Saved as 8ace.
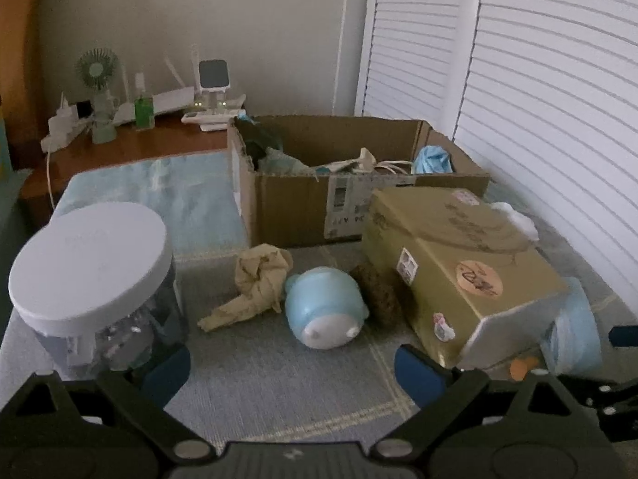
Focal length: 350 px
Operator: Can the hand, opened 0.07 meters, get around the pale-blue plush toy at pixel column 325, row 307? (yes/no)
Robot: Yes
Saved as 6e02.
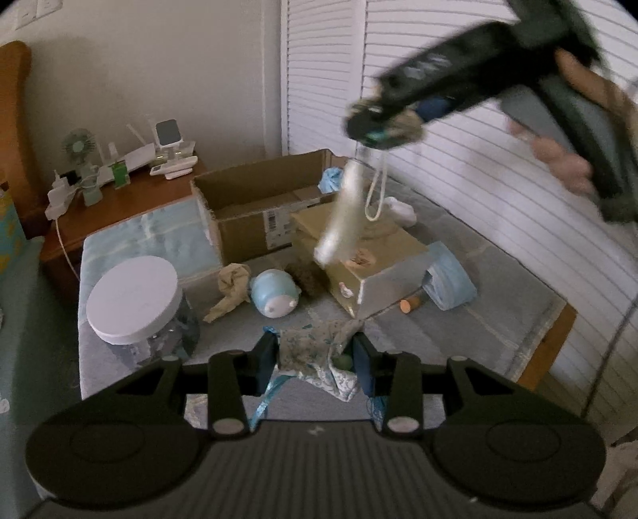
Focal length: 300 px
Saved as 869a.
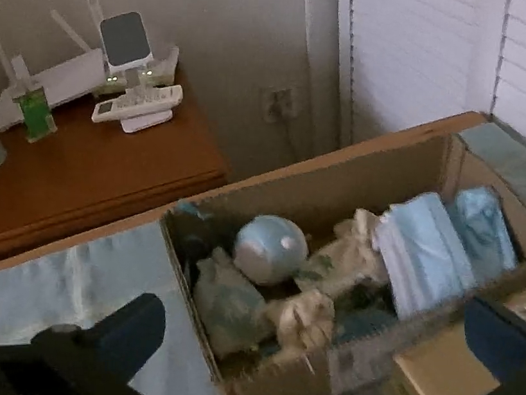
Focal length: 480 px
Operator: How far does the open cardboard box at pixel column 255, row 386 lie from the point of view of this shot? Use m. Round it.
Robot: 0.22 meters
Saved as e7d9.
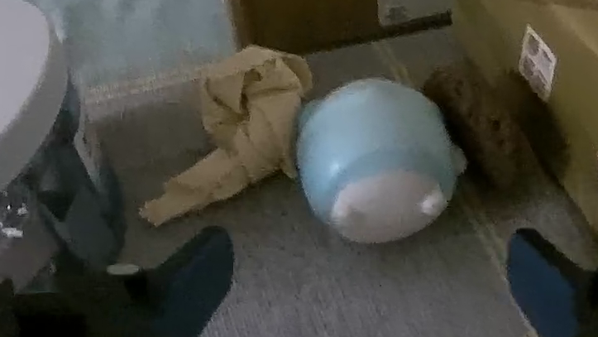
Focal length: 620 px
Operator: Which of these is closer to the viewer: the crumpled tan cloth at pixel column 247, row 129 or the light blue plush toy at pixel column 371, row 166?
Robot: The light blue plush toy
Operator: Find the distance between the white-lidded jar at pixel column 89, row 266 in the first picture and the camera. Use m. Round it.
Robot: 0.15 meters
